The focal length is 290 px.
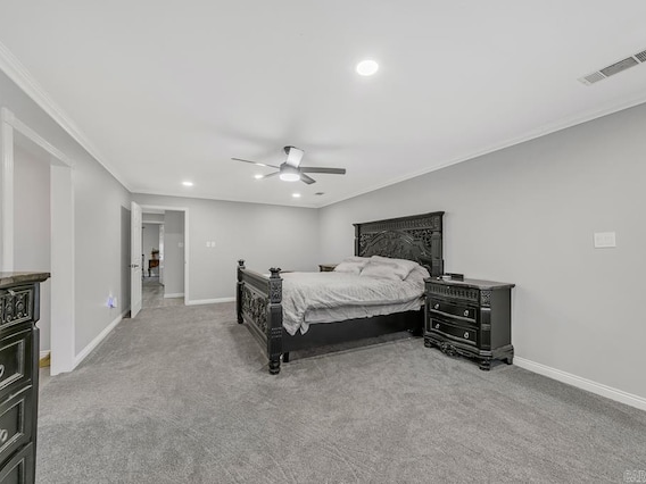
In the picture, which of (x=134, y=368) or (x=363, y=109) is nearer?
(x=363, y=109)

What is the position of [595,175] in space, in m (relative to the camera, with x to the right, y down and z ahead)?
(2.41, -0.59, 2.46)

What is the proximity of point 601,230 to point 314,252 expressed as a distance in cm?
590

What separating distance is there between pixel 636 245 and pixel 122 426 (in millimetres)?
4082

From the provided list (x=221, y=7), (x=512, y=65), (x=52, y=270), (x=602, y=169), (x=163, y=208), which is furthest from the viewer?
(x=163, y=208)

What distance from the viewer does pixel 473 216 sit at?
11.5ft

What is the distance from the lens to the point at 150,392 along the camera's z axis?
2476 mm

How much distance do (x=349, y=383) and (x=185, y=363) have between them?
5.82ft

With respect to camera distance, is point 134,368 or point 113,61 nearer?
point 113,61

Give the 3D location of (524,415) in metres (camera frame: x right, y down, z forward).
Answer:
(1.50, 1.29, 2.09)

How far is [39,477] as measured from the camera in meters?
1.57

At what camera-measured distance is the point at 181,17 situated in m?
1.52

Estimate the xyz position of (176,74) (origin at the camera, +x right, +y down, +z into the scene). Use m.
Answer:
(-1.01, -1.16, 2.01)

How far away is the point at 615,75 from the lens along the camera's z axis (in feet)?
6.41

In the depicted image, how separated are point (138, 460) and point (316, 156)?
327 cm

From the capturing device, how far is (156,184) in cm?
535

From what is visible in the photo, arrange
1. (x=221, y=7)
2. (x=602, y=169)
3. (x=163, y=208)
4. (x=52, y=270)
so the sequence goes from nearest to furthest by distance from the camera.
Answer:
(x=221, y=7), (x=602, y=169), (x=52, y=270), (x=163, y=208)

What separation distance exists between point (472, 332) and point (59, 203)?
14.4 feet

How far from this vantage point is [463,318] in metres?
3.06

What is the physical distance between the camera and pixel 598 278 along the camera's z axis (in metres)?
2.42

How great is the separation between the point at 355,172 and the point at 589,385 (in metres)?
3.57

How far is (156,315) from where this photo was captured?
5.29 m
